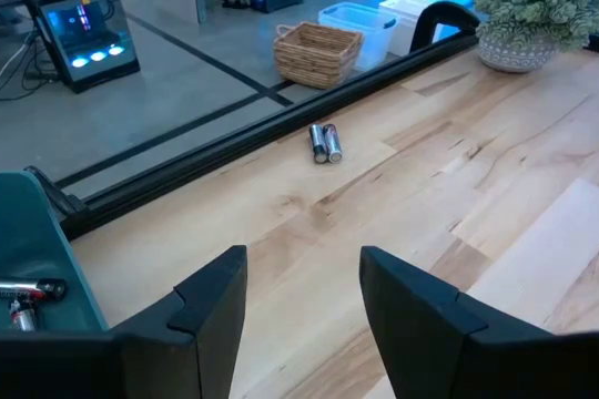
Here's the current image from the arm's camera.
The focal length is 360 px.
If you push the silver battery at (331,132) sideways from its left side, as seen from the camera, does it move away from the gripper or toward the gripper? away from the gripper
Would nudging the silver battery at (331,132) a little to the left in the camera's view make the gap between the silver battery at (331,132) and the gripper smaller or larger? smaller
